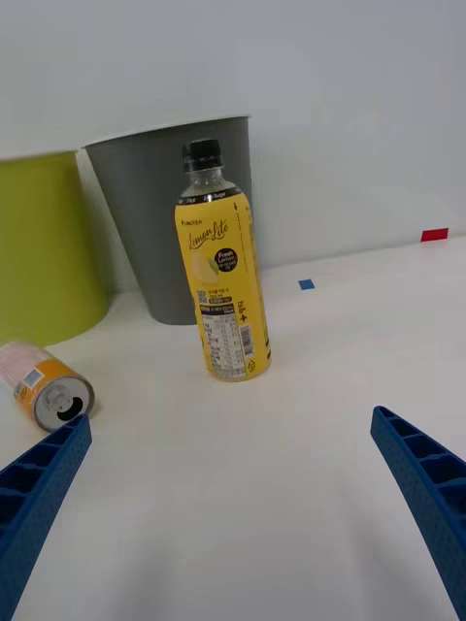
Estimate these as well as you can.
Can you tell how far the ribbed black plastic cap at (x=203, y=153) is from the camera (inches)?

Its depth is about 11.1in.

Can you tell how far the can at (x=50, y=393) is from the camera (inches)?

Its depth is about 12.3in.

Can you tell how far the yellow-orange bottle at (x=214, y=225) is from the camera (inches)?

Its depth is about 11.4in.

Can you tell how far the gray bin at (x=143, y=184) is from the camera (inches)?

Its depth is about 15.8in.

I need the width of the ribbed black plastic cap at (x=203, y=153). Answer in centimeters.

Best guess: 2.0cm.

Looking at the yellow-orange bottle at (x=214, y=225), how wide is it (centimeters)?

Something like 6.0cm.

